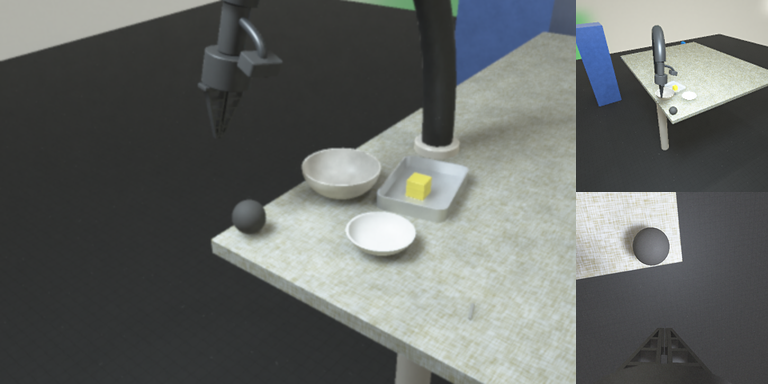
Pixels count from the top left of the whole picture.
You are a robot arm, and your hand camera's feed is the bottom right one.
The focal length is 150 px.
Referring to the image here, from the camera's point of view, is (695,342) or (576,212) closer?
(576,212)

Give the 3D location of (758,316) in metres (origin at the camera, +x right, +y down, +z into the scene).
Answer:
(0.867, 0.288, 1.577)

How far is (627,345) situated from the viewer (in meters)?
1.330

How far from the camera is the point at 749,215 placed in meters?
1.221

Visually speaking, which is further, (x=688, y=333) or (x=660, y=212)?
(x=688, y=333)

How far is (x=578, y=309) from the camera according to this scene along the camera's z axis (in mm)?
1136

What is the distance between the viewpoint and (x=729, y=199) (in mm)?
1148

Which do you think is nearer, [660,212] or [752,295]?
[660,212]

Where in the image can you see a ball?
(651, 246)

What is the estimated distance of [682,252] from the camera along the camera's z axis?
3.900ft

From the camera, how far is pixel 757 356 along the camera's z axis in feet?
5.795

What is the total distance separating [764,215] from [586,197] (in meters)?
1.419

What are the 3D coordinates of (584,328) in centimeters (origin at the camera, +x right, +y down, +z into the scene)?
(-69.0, 32.2, 119.3)

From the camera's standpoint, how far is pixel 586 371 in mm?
1315

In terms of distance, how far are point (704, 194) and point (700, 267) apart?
0.515 m

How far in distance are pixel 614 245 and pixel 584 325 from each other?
3.828 ft

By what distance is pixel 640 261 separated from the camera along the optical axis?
0.228 metres

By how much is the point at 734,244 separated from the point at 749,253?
0.180 m
